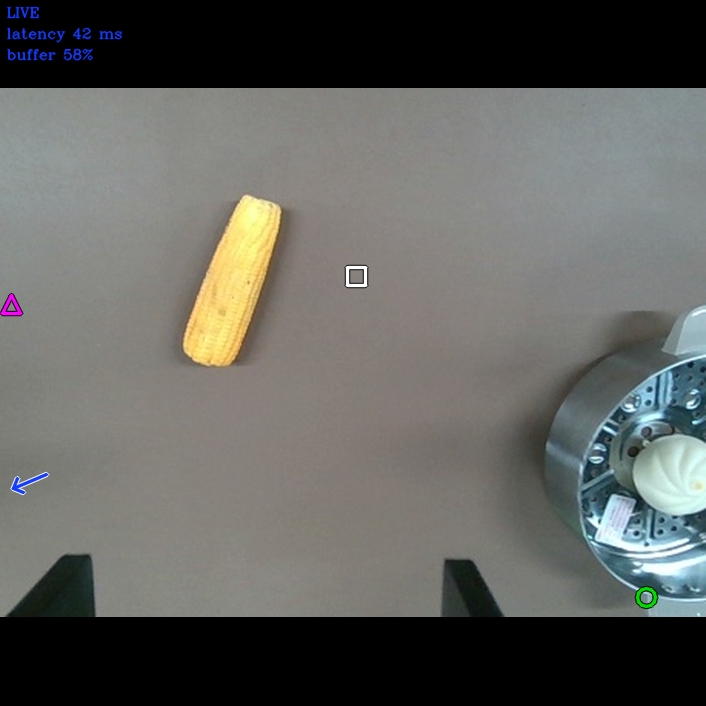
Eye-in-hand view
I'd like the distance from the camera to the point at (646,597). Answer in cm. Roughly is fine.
57 cm

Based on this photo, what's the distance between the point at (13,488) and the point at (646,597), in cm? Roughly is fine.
62 cm

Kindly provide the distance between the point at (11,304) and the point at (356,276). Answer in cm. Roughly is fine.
32 cm

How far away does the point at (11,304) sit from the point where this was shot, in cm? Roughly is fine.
54 cm

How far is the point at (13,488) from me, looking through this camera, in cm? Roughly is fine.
57 cm

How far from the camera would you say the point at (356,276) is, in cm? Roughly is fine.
56 cm

